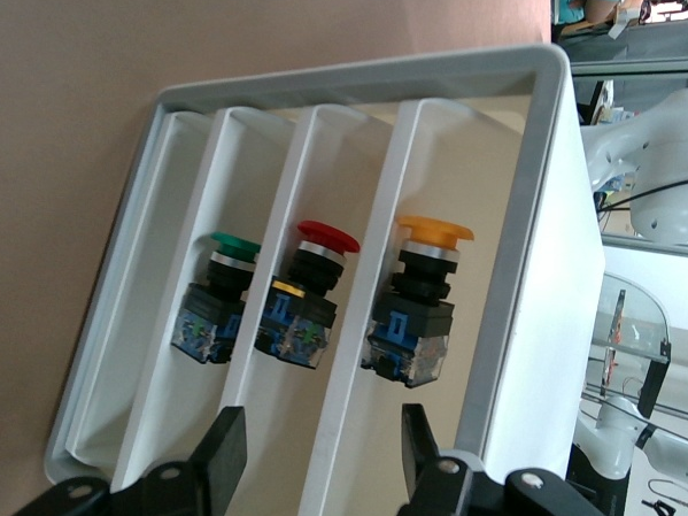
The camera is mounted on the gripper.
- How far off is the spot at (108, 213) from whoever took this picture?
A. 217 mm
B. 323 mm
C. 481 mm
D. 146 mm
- B. 323 mm
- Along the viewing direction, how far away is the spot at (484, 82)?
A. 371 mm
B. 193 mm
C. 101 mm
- B. 193 mm
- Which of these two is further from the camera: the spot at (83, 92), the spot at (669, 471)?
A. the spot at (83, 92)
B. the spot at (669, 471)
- B. the spot at (669, 471)
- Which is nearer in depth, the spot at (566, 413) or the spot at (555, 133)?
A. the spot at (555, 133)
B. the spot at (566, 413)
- A. the spot at (555, 133)
